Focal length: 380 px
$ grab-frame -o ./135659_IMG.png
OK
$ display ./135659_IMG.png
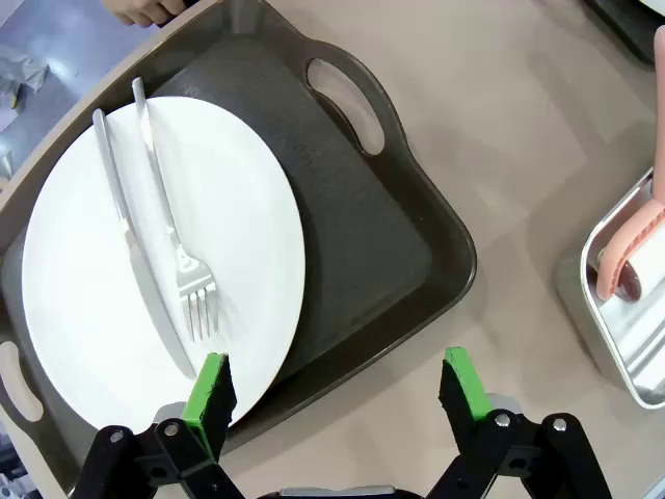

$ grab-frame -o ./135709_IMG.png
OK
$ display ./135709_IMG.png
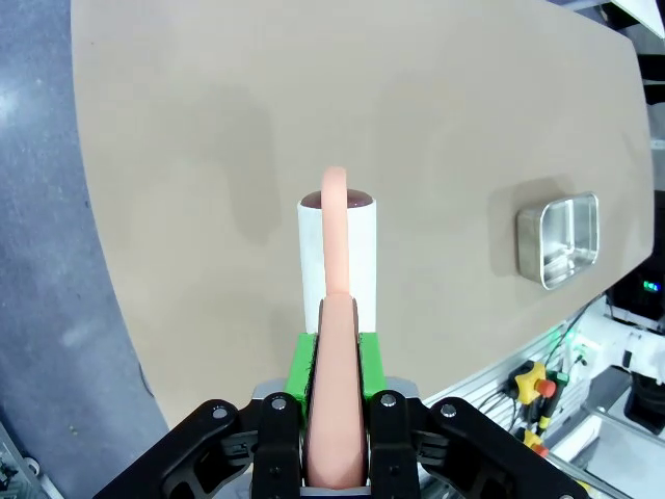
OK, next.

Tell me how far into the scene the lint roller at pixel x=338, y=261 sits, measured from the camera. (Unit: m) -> 0.169 meters
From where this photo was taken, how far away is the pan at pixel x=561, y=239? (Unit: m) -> 0.569 meters
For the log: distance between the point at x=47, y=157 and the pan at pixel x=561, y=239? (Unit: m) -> 1.352 meters
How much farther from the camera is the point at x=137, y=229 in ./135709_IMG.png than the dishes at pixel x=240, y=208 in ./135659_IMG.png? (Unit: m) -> 0.089 meters
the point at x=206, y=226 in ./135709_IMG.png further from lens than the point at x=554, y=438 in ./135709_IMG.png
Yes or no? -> No
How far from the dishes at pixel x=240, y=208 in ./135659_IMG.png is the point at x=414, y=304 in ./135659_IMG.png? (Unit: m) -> 0.124 meters
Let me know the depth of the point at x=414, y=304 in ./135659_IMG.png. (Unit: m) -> 0.224 meters
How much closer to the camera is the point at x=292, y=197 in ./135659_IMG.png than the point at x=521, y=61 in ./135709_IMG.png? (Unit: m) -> 0.252 meters
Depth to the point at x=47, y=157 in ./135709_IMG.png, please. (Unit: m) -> 0.911 meters
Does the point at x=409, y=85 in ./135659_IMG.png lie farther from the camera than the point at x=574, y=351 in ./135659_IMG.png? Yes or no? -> Yes
